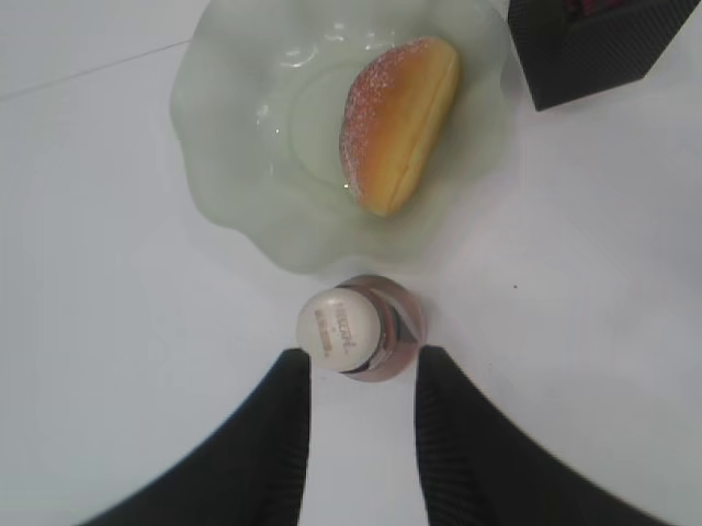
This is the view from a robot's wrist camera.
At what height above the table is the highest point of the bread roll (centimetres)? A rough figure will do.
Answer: Roughly 6 centimeters
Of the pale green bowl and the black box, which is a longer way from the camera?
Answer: The pale green bowl
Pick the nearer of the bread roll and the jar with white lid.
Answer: The jar with white lid
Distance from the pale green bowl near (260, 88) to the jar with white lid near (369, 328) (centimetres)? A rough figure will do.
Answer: Roughly 25 centimeters
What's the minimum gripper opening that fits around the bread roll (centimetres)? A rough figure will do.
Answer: Roughly 6 centimeters
